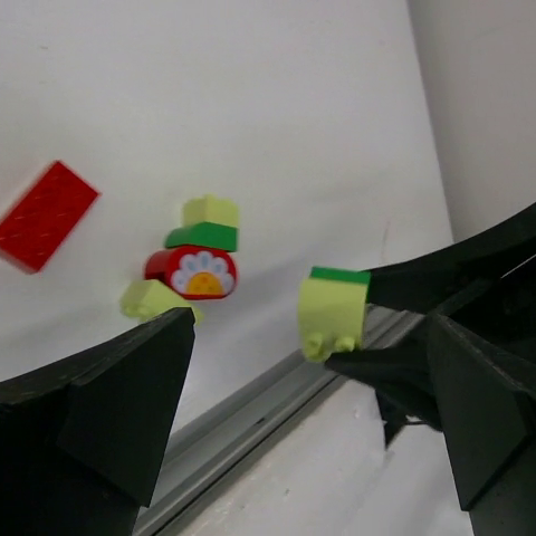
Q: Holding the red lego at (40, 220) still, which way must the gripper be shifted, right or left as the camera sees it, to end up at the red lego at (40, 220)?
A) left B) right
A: A)
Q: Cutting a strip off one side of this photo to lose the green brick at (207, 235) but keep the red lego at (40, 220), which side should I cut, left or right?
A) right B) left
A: A)
